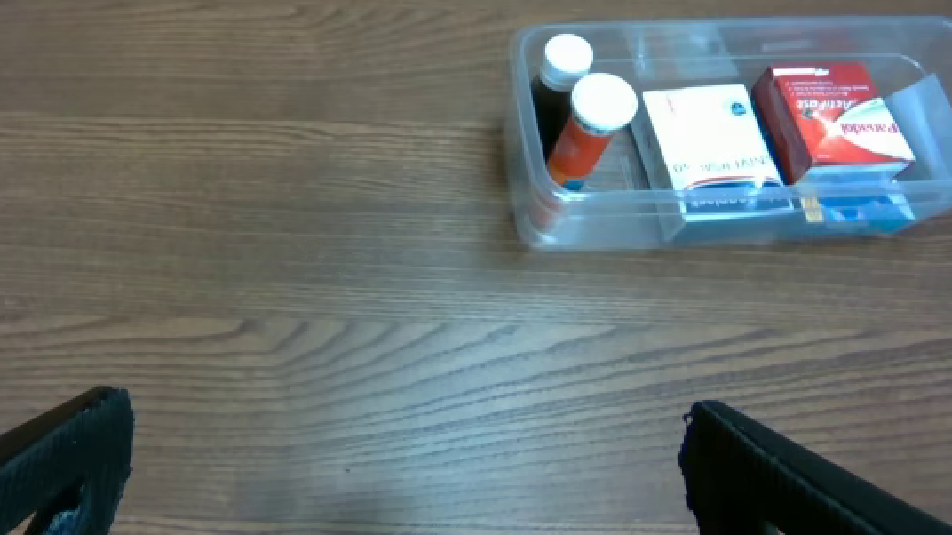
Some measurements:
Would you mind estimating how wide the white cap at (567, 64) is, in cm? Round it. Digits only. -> 3
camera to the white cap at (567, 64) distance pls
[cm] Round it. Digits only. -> 34
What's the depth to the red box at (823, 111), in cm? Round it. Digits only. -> 39
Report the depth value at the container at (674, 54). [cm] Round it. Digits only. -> 40
